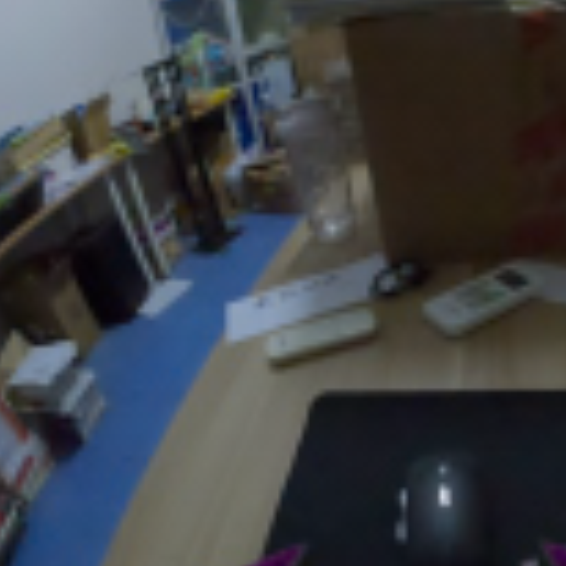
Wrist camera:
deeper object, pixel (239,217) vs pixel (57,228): pixel (239,217)
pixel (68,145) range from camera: 2.24 metres
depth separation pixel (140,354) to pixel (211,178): 0.96 metres
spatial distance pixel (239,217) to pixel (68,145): 1.22 metres
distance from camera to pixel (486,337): 0.44 metres
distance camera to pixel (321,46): 2.79 metres
